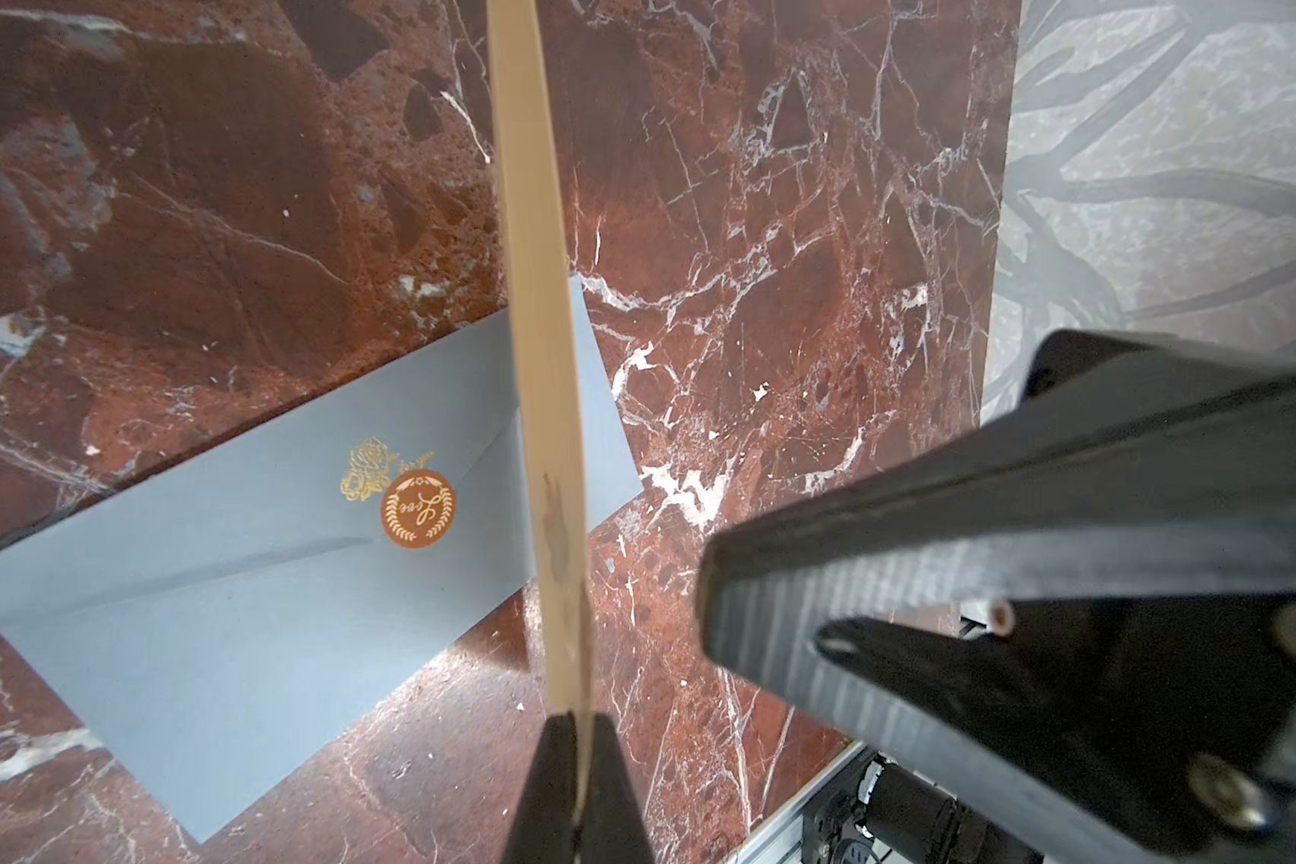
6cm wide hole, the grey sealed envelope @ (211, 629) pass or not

No

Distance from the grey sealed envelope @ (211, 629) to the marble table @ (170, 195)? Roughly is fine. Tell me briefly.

The straight-line distance between the marble table @ (170, 195) and the grey sealed envelope @ (211, 629) is 13cm.

